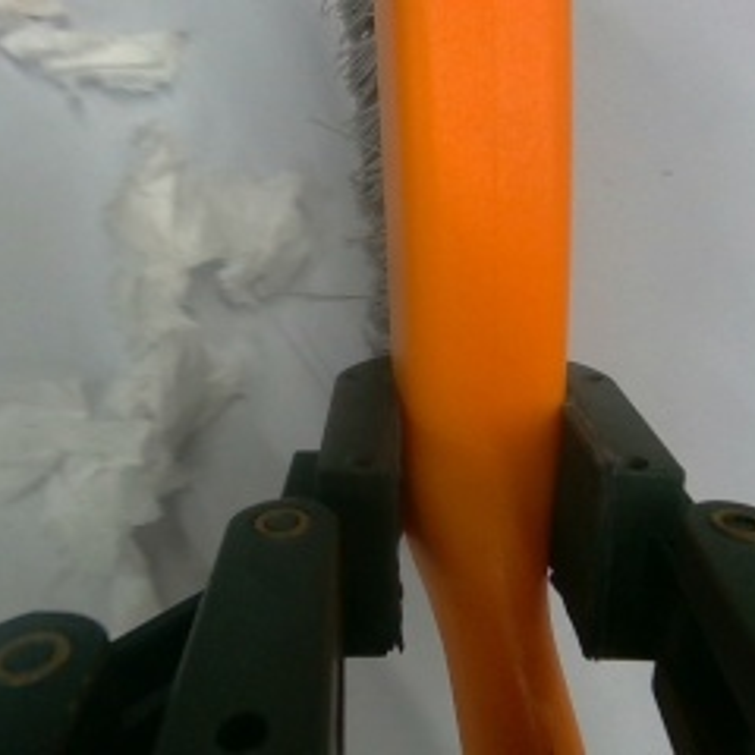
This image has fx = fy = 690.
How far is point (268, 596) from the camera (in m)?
0.061
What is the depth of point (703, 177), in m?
0.176
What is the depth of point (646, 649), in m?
0.079
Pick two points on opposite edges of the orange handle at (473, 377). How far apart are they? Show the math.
True span ≈ 2.2 cm
Edge pixels: (398, 378), (565, 376)
Apparent span = √((565 − 398)² + (378 − 376)²) = 167 px
